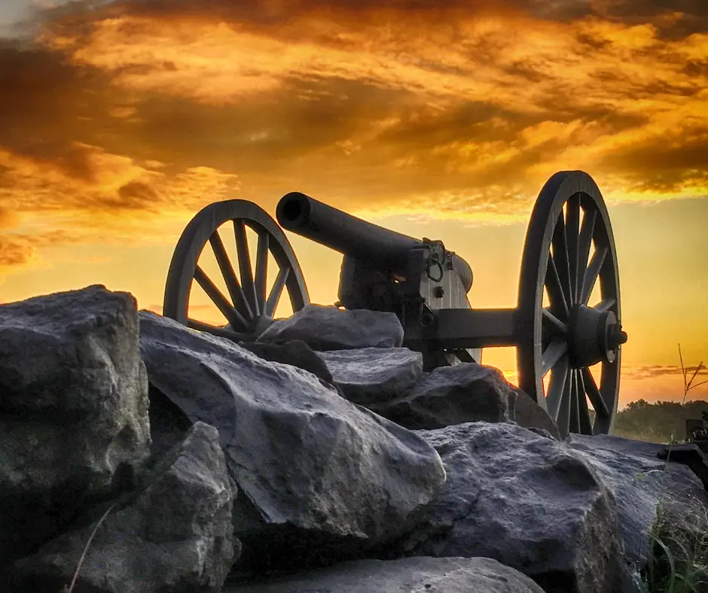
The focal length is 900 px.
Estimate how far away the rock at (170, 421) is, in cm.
208.4
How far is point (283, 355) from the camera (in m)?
3.234
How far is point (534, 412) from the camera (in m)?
4.656
